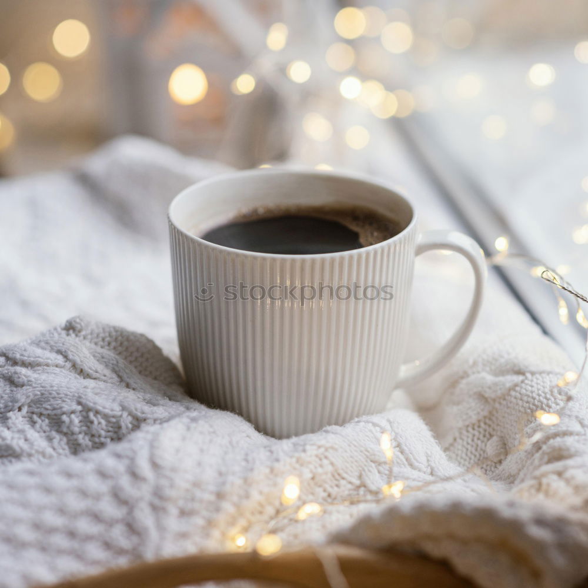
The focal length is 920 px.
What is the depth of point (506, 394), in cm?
33.8
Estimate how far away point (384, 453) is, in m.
0.313
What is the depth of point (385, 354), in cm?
33.2
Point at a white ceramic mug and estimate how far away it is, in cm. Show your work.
Position in the image: (300, 327)
Edge pixels: (173, 287), (470, 327)
Span in the image = √((470 - 173)² + (327 - 287)²) = 300 px
Physical span ≈ 10.5 cm
Depth = focal length × physical span / span in the image = 920 × 10.5 / 300 = 32.2 cm
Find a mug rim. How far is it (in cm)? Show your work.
Position in the image: (293, 173)
Edge pixels: (167, 208), (414, 211)
Span in the image = √((414 - 167)² + (211 - 208)²) = 247 px
Physical span ≈ 9.4 cm
Depth = focal length × physical span / span in the image = 920 × 9.4 / 247 = 35.0 cm
